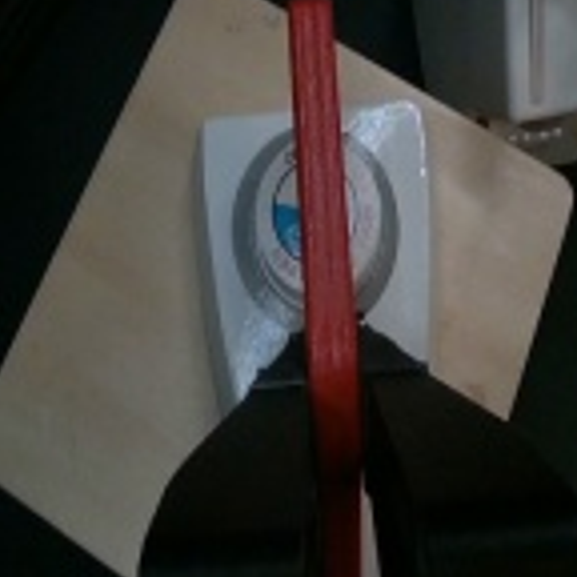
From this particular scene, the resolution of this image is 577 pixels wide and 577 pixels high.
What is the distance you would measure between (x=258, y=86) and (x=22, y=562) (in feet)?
0.762

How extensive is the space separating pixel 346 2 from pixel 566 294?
0.585ft

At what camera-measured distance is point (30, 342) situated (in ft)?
0.670

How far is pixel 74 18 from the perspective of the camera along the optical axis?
1.240ft

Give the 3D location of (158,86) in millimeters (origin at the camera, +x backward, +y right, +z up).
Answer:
(-217, -45, 52)

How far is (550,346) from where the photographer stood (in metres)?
0.327

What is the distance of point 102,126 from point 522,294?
25.7 centimetres

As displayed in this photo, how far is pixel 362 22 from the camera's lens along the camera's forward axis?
366 mm

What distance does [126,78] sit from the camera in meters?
0.370

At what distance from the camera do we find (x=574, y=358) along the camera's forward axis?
32.5cm

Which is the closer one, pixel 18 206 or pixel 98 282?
pixel 98 282

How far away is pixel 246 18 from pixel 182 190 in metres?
0.052

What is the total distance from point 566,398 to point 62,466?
0.815 feet

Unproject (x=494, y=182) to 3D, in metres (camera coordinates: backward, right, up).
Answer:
(-0.205, 0.069, 0.027)

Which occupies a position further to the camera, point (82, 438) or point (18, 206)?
point (18, 206)

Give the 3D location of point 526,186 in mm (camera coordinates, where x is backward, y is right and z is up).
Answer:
(-205, 80, 26)

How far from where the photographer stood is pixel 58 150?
0.365 meters

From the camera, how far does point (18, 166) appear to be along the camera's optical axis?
36.5 centimetres

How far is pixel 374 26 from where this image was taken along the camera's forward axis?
14.38 inches
